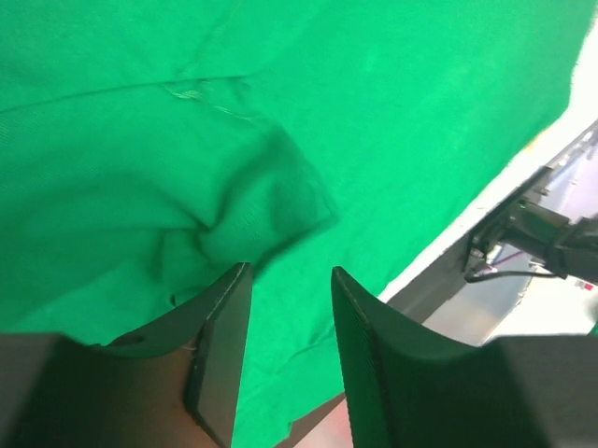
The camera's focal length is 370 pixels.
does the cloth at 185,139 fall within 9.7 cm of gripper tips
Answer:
yes
